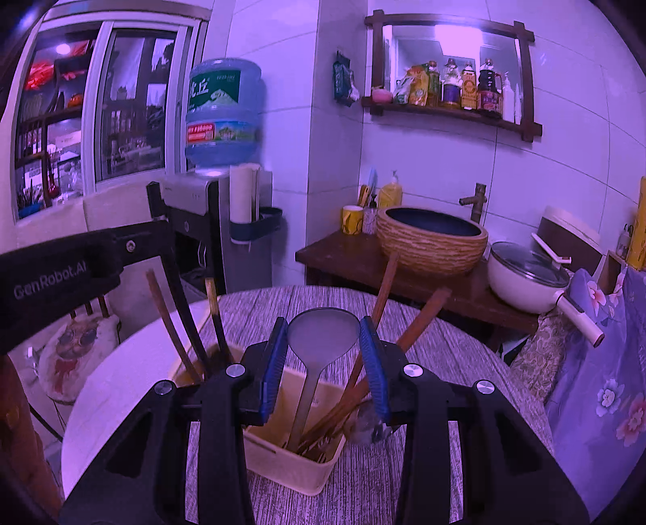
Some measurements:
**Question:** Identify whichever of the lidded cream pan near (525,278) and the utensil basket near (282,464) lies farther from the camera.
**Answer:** That would be the lidded cream pan.

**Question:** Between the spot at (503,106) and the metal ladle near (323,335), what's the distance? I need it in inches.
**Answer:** Just about 40 in.

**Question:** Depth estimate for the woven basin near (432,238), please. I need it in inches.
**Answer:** That's 24 in.

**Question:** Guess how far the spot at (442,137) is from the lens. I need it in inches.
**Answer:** It's about 33 in away.

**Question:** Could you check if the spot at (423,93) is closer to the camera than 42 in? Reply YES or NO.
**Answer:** YES

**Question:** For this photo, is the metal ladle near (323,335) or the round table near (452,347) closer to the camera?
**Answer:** That's the metal ladle.

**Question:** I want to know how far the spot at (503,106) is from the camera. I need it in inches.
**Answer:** Approximately 23 in.

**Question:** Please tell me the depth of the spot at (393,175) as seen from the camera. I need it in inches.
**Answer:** 38 in.

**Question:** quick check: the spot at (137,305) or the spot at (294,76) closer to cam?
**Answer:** The nearer one is the spot at (294,76).

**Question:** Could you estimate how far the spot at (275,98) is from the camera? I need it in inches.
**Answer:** It's about 29 in away.

